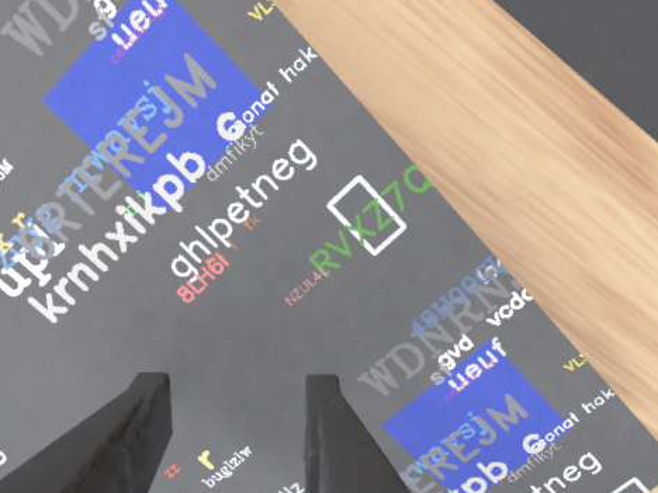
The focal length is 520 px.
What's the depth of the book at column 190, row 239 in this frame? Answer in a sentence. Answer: The depth of the book at column 190, row 239 is 12.6 cm.
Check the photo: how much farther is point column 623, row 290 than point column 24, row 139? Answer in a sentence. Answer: The depth gap between point column 24, row 139 and the farther point column 623, row 290 is 5.4 cm.
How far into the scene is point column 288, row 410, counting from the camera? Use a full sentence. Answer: The distance from the camera to point column 288, row 410 comes out to 14.0 cm.
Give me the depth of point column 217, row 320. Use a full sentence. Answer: The distance from the camera to point column 217, row 320 comes out to 13.2 cm.
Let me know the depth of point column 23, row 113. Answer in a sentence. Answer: From the viewpoint of this photo, point column 23, row 113 is 11.5 cm away.
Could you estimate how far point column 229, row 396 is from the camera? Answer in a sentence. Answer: In this image, the depth of point column 229, row 396 is roughly 13.8 cm.
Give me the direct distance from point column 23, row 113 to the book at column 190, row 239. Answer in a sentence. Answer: In the real scene, point column 23, row 113 and the book at column 190, row 239 are separated by 4.8 cm, point to point.
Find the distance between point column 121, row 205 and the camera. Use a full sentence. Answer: The distance from the camera to point column 121, row 205 comes out to 12.3 cm.
